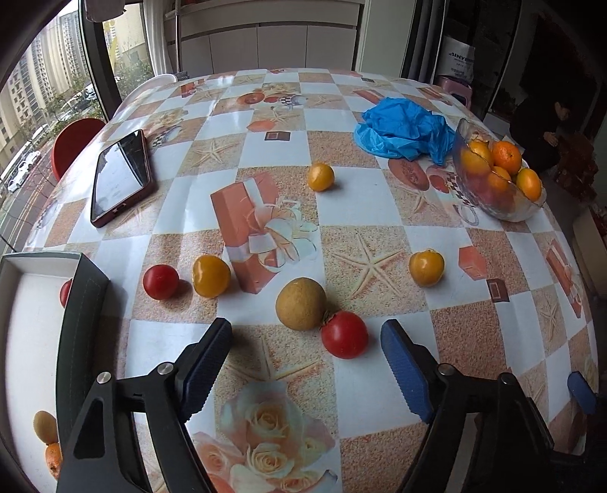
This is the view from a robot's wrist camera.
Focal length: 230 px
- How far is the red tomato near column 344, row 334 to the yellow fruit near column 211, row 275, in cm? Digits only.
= 7.2
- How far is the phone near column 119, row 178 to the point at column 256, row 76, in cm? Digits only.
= 32.8
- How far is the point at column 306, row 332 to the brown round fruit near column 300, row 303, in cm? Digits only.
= 2.4
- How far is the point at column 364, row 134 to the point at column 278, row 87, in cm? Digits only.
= 20.5
